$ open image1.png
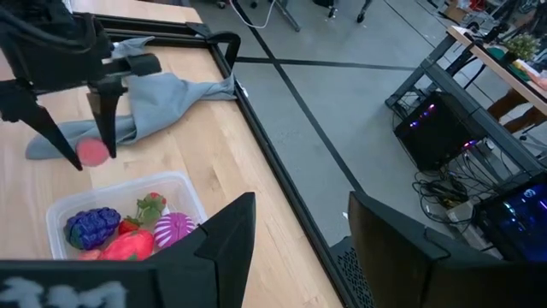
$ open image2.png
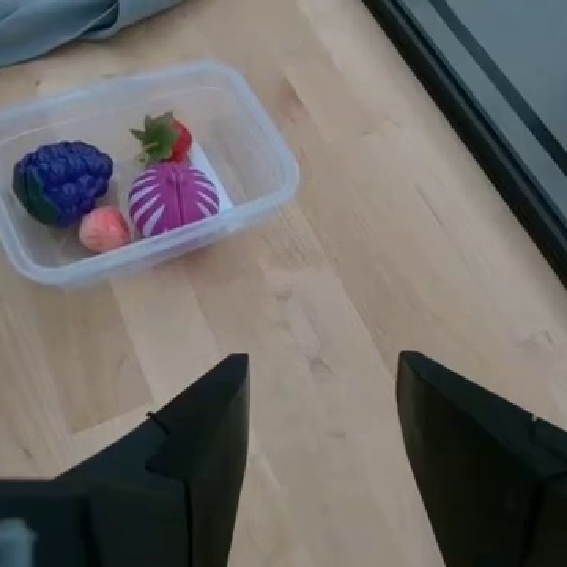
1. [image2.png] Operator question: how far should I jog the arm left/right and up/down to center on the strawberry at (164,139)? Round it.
The move is 3in to the left and 1in up.
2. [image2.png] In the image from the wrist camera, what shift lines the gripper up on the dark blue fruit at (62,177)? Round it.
Go 5in to the left and 0in up.
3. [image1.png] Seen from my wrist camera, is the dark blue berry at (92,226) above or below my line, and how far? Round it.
A correction of 6in down.
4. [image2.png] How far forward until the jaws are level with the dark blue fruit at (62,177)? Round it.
Around 8in forward.
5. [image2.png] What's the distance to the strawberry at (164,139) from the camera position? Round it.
Estimated at 13in.
